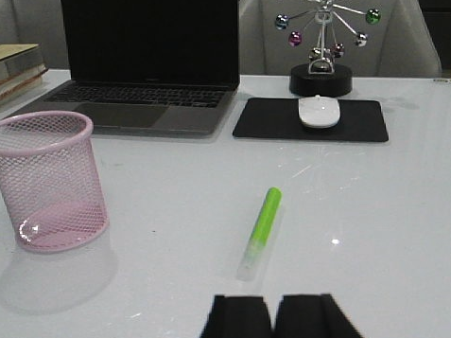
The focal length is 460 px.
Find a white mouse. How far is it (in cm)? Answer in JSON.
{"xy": [317, 112], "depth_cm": 64.3}
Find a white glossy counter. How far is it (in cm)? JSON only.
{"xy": [420, 179], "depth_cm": 51.9}
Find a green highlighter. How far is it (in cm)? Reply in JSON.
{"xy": [262, 230], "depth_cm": 41.7}
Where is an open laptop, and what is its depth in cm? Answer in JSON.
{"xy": [145, 54], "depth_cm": 79.5}
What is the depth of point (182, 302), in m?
0.355
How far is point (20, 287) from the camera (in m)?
0.372
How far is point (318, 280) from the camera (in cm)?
37.4
